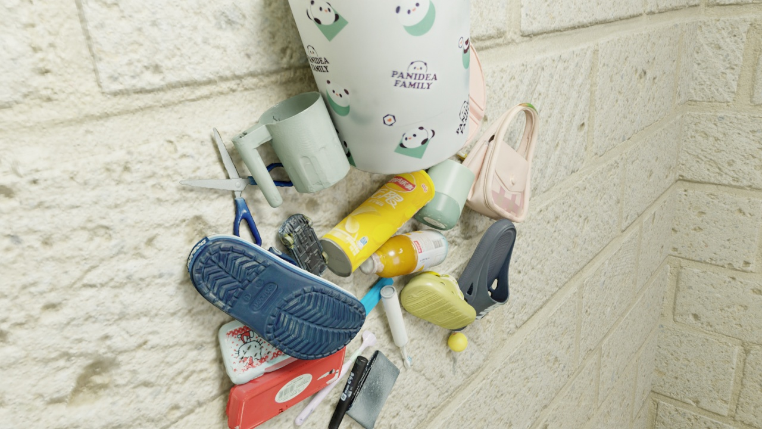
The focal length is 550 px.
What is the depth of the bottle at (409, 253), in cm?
91.2
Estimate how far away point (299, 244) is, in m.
0.744
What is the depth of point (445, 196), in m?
0.927
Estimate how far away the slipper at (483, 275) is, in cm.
108.1
